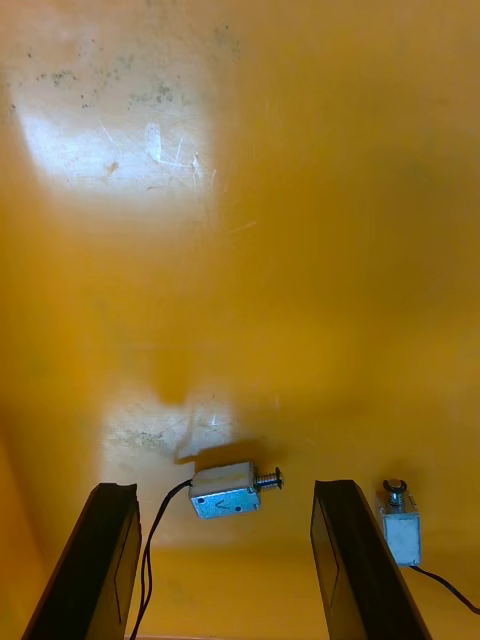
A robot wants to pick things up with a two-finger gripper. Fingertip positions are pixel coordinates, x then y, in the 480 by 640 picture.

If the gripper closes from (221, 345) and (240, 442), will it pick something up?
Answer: No

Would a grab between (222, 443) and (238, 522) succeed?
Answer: Yes

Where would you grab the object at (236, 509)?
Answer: [[219, 439], [253, 520]]

